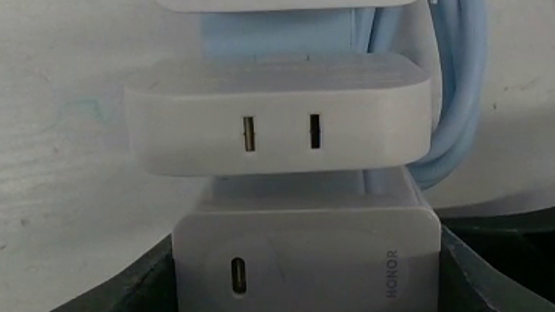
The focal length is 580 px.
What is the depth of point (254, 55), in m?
0.131
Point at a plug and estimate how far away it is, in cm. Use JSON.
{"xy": [327, 254], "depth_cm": 11.7}
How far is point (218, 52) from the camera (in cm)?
13.3
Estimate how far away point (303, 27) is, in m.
0.133
